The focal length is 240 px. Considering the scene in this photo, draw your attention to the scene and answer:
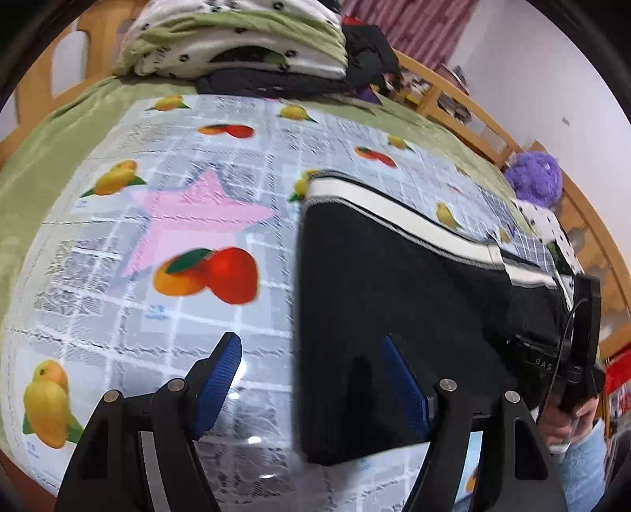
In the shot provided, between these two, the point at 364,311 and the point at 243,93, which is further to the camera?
the point at 243,93

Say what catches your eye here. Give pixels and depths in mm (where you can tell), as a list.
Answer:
- wooden bed rail [465, 102]: 770 mm
- green bedspread [51, 138]
- glossy fruit-printed plastic sheet [165, 205]: 193 mm

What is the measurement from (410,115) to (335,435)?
1054 millimetres

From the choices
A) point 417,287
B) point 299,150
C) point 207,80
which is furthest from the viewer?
point 207,80

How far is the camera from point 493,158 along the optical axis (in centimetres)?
102.3

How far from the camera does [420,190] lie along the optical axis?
376 millimetres

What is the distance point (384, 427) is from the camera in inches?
4.88

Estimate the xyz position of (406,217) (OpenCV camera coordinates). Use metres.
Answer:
(0.104, -0.061, 0.246)

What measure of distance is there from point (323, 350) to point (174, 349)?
0.096 metres

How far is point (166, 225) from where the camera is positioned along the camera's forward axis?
18.3cm

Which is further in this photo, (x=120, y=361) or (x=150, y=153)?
(x=150, y=153)

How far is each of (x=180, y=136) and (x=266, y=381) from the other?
12.55 inches

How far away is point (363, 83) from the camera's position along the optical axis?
0.516m

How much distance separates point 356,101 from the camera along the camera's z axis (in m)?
0.567

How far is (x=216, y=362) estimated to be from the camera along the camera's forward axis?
0.285 ft

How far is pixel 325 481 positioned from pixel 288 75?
26.32 inches

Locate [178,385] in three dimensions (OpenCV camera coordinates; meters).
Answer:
(-0.046, 0.039, 0.069)

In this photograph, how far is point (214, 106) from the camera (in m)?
0.332
